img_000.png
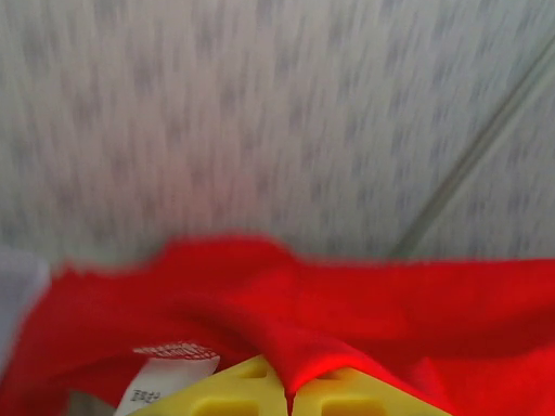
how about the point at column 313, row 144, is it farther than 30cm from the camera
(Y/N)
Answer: Y
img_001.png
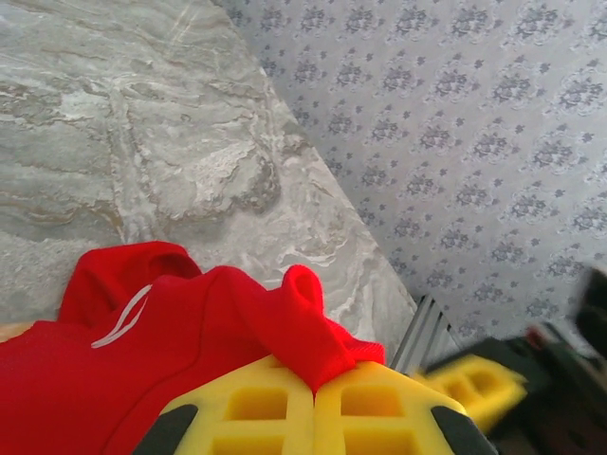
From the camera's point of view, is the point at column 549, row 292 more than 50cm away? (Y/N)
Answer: Y
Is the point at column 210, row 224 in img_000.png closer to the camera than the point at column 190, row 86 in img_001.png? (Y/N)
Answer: N
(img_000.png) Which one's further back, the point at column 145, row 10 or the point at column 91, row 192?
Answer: The point at column 91, row 192
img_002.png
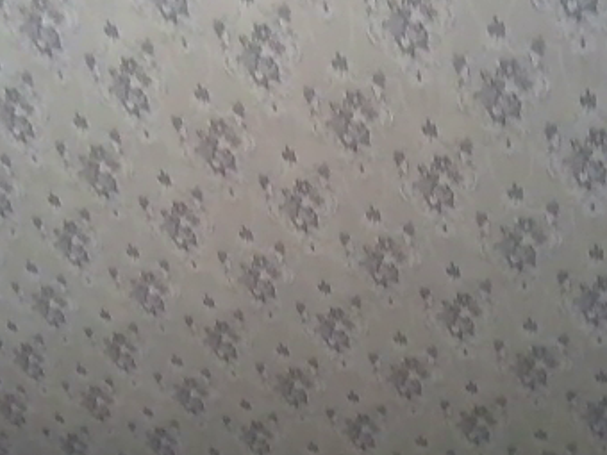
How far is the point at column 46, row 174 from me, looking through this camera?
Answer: ~63.6cm
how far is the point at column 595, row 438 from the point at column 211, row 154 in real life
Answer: ~45.0cm
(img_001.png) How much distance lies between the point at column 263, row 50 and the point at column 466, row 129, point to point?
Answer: ~40.6cm
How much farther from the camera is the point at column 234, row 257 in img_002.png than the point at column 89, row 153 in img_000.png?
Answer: 9.0cm
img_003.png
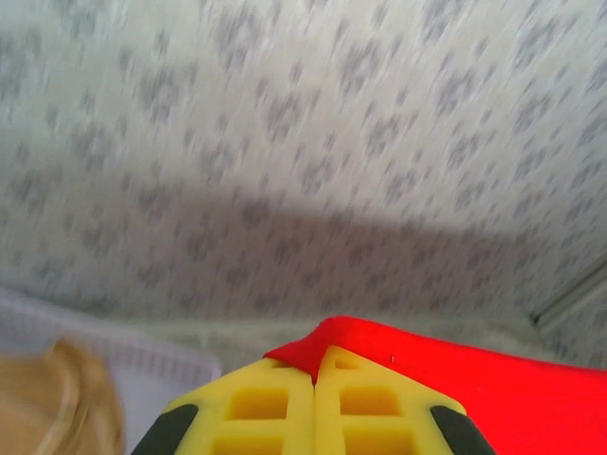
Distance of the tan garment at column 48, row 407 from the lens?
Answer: ~40.5cm
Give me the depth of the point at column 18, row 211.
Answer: ~38.4cm
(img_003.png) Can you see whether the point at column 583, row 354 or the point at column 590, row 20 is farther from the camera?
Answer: The point at column 583, row 354
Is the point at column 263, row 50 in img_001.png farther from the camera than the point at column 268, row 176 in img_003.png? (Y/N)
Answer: Y
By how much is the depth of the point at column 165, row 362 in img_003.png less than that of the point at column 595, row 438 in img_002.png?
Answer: 19.9cm
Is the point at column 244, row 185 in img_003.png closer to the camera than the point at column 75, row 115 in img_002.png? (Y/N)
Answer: Y
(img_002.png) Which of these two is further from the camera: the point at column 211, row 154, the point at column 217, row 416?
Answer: The point at column 217, row 416
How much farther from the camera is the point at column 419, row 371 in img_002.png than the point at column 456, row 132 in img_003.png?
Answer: 23.0cm
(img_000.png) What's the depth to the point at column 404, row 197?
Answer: ~89.7cm
